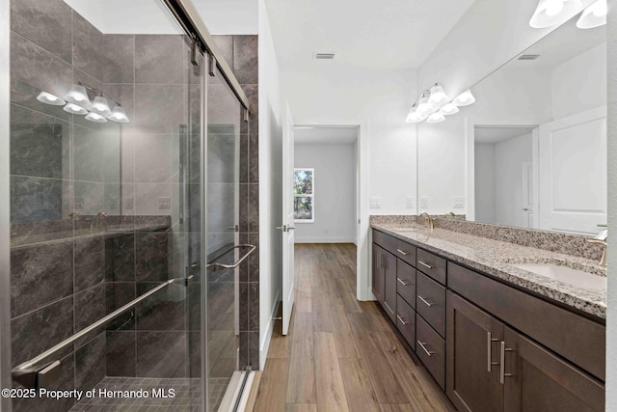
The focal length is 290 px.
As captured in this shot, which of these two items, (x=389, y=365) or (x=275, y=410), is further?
(x=389, y=365)

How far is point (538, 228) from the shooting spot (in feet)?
5.86

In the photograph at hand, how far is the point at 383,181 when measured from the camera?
340 centimetres

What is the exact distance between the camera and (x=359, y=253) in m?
3.46

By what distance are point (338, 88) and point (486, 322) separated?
2.85 metres

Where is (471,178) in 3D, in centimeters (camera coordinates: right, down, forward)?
(144, -25, 259)

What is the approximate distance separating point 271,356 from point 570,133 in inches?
91.3

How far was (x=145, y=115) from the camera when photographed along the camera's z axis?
2.75 feet

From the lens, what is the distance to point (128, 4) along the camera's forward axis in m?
0.77

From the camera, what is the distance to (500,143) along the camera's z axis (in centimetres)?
220

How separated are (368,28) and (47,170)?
2761mm

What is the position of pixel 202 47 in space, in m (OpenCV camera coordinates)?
(-0.44, -0.66, 1.24)

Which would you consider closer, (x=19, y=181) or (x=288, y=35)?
(x=19, y=181)

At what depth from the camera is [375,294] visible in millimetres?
3244

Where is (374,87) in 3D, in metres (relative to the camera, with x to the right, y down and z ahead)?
(0.76, -1.37, 3.40)

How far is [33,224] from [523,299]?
4.57 ft

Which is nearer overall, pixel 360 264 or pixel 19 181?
pixel 19 181

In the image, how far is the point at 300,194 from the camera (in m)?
7.85

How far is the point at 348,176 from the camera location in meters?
7.84

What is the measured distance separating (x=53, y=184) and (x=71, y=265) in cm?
20

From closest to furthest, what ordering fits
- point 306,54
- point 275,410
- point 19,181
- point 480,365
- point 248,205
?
1. point 19,181
2. point 480,365
3. point 275,410
4. point 248,205
5. point 306,54

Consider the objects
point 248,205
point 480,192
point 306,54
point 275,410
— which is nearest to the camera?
point 275,410

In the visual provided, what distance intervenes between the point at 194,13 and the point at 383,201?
274 centimetres
